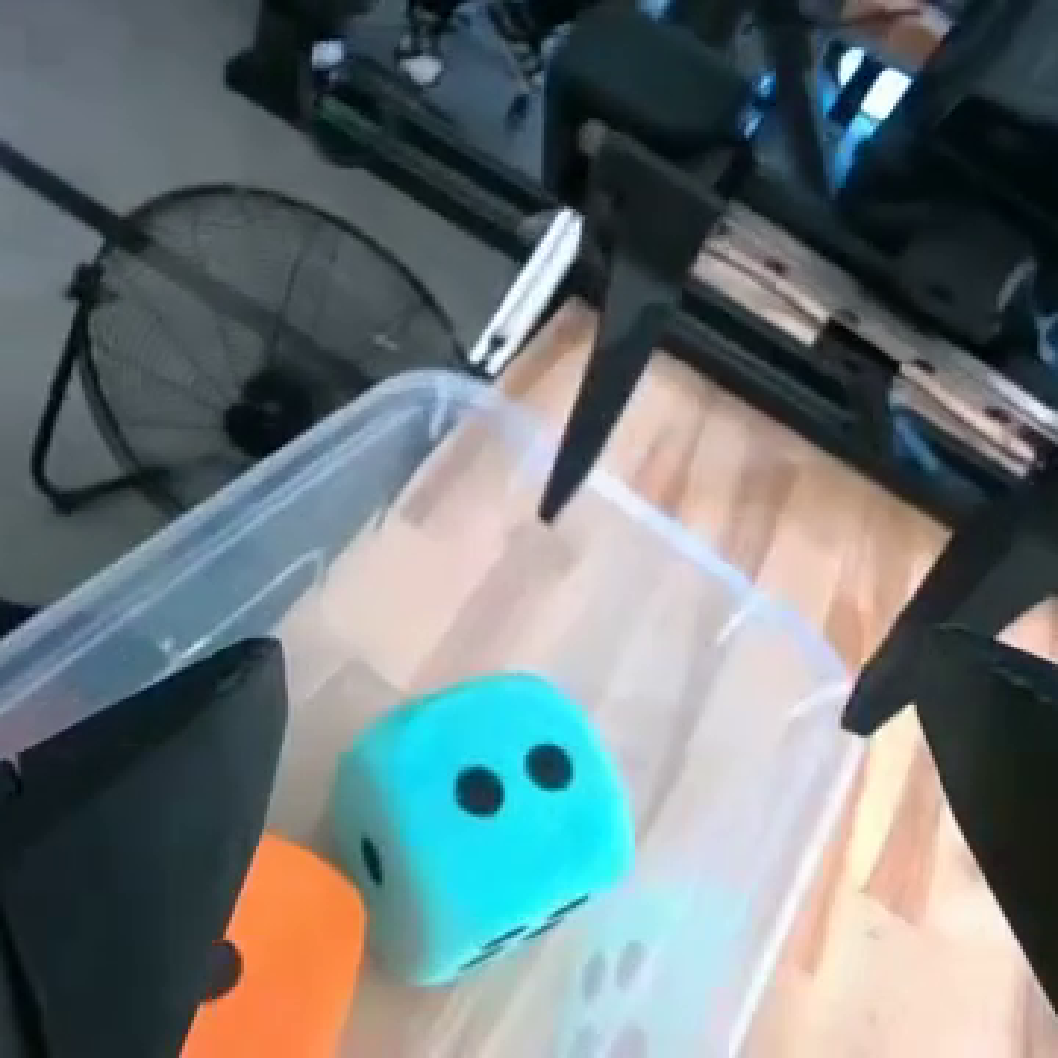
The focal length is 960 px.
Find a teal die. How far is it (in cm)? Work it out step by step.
Pixel: (477, 792)
Endpoints: (413, 700), (531, 937)
Apparent size = sqrt((531 - 413)^2 + (937 - 700)^2) = 265 px
Actual size: about 8.4 cm
Depth = focal length * actual size / apparent size = 960 * 8.4 / 265 = 30.4 cm
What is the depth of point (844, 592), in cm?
55.3
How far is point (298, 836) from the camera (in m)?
0.36
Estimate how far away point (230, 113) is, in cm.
204.7
